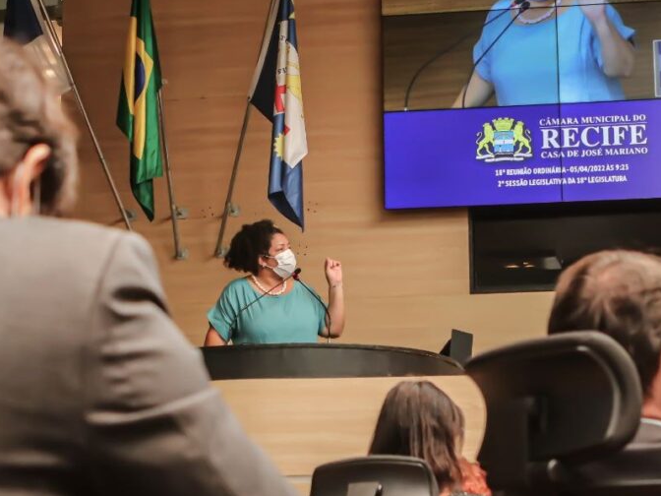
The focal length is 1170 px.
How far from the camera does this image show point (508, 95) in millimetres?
7548

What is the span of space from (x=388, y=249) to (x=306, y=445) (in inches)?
133

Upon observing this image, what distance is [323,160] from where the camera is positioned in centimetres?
798

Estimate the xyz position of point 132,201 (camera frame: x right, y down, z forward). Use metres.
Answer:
(-1.38, -0.33, 8.10)

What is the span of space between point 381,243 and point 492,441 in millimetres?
6469

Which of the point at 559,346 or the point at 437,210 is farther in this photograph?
the point at 437,210

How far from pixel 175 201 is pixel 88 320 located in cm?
726

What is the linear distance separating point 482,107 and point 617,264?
5.99 m

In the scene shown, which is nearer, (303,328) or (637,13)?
(303,328)

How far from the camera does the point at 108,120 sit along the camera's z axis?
8263 millimetres

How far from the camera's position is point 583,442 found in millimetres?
1231

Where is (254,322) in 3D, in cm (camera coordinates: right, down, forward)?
(-37, 37, 573)

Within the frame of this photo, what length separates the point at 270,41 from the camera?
7338 mm

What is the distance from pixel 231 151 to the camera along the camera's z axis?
26.5 feet

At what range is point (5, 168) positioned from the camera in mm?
1048

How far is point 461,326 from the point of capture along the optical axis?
297 inches

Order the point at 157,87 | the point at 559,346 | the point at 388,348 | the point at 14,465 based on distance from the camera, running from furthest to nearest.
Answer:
the point at 157,87, the point at 388,348, the point at 559,346, the point at 14,465

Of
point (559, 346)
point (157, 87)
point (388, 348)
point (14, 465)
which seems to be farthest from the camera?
point (157, 87)

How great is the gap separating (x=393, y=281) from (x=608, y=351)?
21.5 feet

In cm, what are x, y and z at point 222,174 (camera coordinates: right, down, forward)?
(-74, -51, 805)

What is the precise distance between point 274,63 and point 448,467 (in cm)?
467

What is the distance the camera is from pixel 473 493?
3.15 metres
